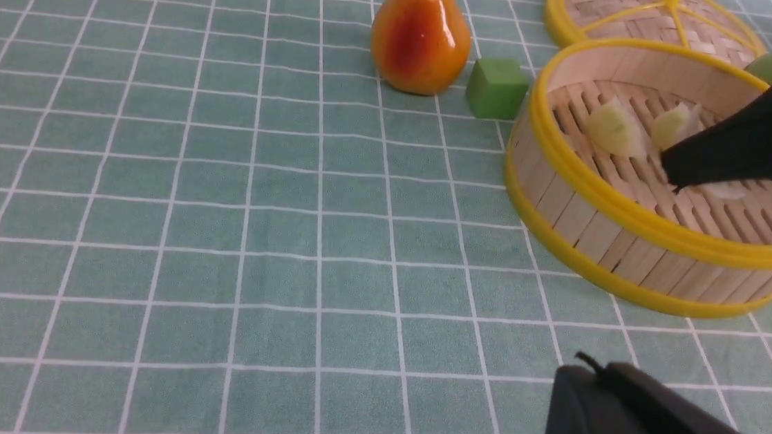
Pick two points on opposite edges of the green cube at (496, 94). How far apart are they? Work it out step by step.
Real size ≈ 4.6 cm
Edges: (495, 118), (499, 59)
Apparent size = √((499 - 495)² + (118 - 59)²) = 59 px
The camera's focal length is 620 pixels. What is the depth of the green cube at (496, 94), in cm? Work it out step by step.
Distance = focal length · real size / apparent size = 620 · 4.6 / 59 = 48.3 cm
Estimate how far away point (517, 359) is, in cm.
36.8
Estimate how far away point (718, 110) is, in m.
0.508
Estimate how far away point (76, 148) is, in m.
0.429
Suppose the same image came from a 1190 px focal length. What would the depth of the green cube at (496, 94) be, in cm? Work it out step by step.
Distance = focal length · real size / apparent size = 1190 · 4.6 / 59 = 92.8 cm
